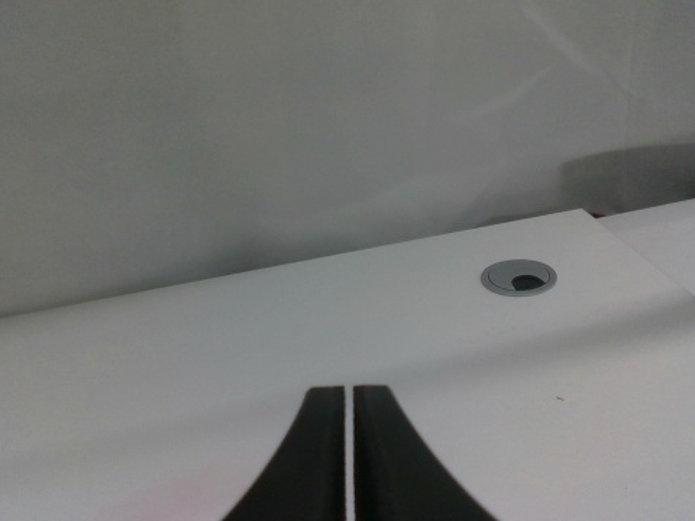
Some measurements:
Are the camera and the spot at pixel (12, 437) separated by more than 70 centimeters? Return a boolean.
False
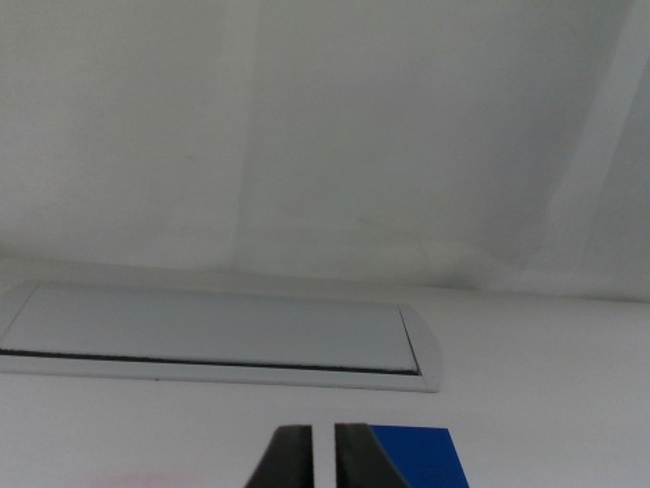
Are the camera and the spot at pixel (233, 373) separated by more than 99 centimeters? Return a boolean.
False
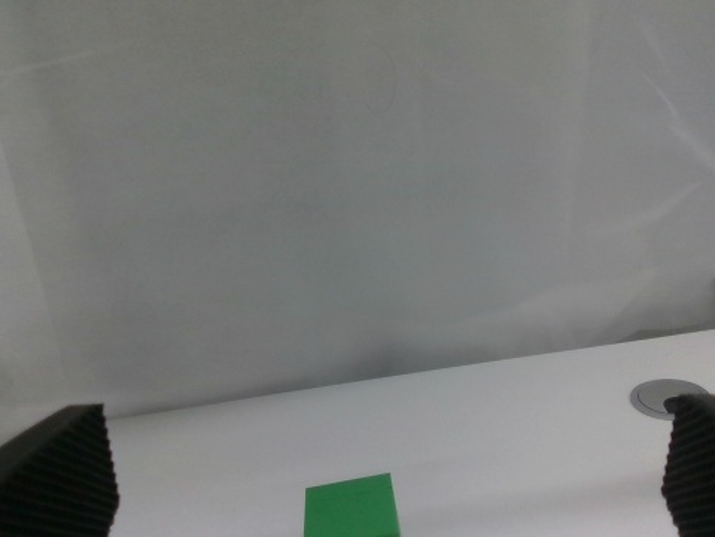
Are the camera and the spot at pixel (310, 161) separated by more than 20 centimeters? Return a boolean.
True
